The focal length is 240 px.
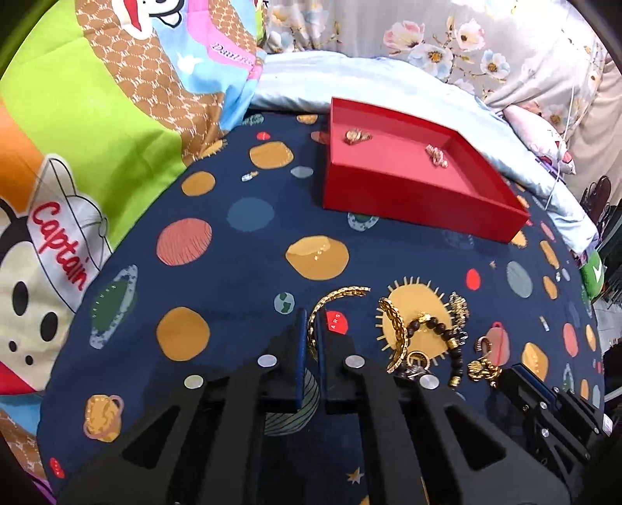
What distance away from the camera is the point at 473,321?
159 mm

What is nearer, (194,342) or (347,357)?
(347,357)

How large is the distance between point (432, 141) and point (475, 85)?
956mm

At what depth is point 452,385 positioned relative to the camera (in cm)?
12.6

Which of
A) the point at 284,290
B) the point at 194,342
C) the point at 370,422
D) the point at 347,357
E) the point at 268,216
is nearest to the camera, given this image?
the point at 370,422

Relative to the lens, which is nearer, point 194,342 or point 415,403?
point 415,403

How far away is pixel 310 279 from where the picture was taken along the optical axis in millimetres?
169

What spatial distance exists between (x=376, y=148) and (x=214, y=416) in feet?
1.157

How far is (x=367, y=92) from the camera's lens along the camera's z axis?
0.434 metres

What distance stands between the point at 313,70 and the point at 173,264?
0.643 meters

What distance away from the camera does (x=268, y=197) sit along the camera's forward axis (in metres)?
0.220

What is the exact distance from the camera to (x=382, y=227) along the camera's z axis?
21.1cm

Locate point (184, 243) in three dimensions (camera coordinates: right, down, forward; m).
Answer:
(-0.103, -0.007, 0.174)

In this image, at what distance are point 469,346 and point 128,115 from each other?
14.98 inches

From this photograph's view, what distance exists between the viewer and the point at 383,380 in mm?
68

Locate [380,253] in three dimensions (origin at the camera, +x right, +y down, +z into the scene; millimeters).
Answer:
(58, 1, 192)

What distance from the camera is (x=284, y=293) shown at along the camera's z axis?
0.522 feet

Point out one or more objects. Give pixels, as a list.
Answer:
- gold open bangle (342, 294)
